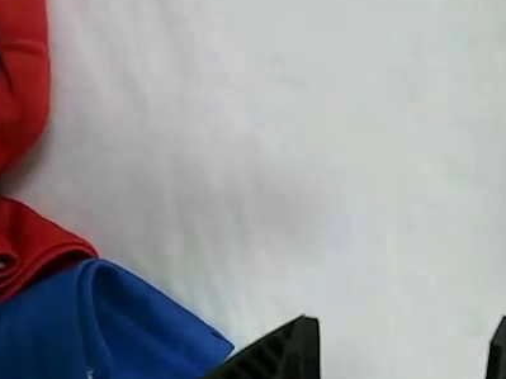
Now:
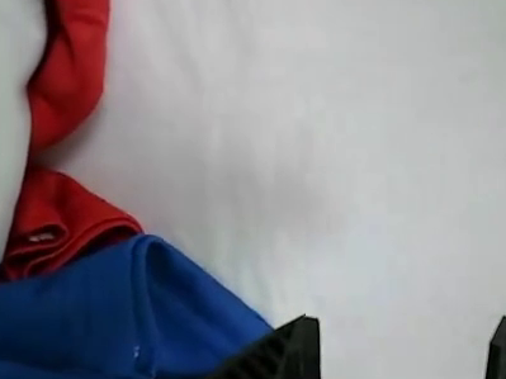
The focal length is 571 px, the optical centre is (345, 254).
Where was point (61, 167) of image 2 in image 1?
[14, 194]
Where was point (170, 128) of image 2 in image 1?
[119, 150]
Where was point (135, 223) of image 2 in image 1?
[87, 246]
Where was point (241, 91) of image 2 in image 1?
[187, 112]
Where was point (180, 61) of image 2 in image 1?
[125, 84]
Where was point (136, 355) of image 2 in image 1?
out of view
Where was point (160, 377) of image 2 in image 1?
out of view
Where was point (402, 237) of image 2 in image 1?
[355, 250]
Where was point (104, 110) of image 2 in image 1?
[52, 135]
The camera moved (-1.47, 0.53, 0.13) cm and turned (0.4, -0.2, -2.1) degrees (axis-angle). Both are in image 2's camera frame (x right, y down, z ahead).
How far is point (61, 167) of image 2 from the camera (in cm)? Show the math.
Same point in image 1: (14, 194)
Lens distortion: small
Without the rotation = (14, 194) rotated by (-0.4, 0.2, 2.1) degrees = (19, 186)
Parallax in x = 19 − 61 = -42 px
Pixels from centre = 19 − 345 = -326 px
Depth = (focal length × move right − pixels from centre × move ahead) / parallax = (571 × (-1.47) − (-326) × 0.13) / (-42) = (-839.37 − (-42.38)) / (-42) = -796.99 / (-42) = 19.0 cm
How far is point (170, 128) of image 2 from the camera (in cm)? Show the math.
Same point in image 1: (119, 150)
Lens distortion: small
Without the rotation = (119, 150) rotated by (-0.4, 0.2, 2.1) degrees = (125, 146)
Parallax in x = 125 − 170 = -45 px
Pixels from centre = 125 − 345 = -220 px
Depth = (focal length × move right − pixels from centre × move ahead) / parallax = (571 × (-1.47) − (-220) × 0.13) / (-45) = (-839.37 − (-28.6)) / (-45) = -810.77 / (-45) = 18.0 cm
